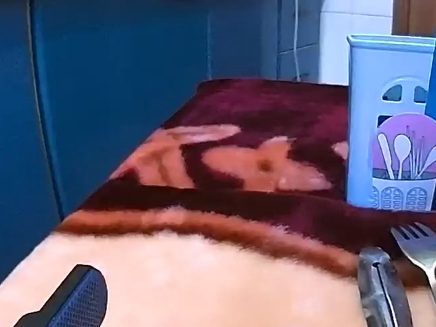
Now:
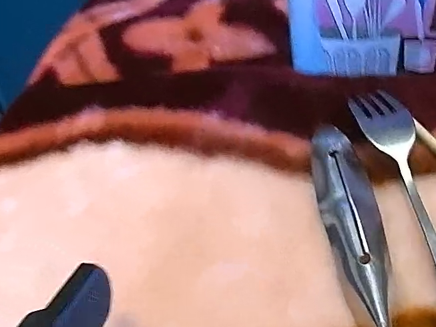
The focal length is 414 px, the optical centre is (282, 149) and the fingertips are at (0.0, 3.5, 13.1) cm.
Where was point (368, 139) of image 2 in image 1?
[405, 255]
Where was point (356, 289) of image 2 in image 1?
out of view
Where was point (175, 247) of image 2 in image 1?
[243, 318]
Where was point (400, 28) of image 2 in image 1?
out of view
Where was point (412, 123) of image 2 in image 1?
out of view
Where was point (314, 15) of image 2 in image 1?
[369, 158]
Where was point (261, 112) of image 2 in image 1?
[319, 230]
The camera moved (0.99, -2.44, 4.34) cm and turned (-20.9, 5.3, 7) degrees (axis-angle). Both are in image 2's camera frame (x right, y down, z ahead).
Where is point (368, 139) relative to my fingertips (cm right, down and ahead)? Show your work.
In image 1: (405, 255)
Lens distortion: too large to triangulate
Depth by eye ≈ 17.1 cm
Right of the camera = (x - centre x) * depth / focal length = (368 - 282) * 17.1 / 414 = 3.6 cm
Down from the camera = (y - centre y) * depth / focal length = (139 - 149) * 17.1 / 414 = -0.4 cm
From the fingertips = (right, down, depth) - fingertips = (3.6, -0.4, 17.1) - (0.0, 3.5, 13.1) = (3.6, -3.9, 4.0) cm
Between the fingers? no
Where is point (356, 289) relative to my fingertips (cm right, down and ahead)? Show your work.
In image 1: out of view, so can't triangulate
Depth by eye ≈ 12.9 cm
Right of the camera ≈ 2.4 cm
Down from the camera ≈ 4.6 cm
From the fingertips = (right, down, depth) - fingertips = (2.4, 4.6, 12.9) - (0.0, 3.5, 13.1) = (2.4, 1.1, -0.2) cm
Between the fingers? maybe
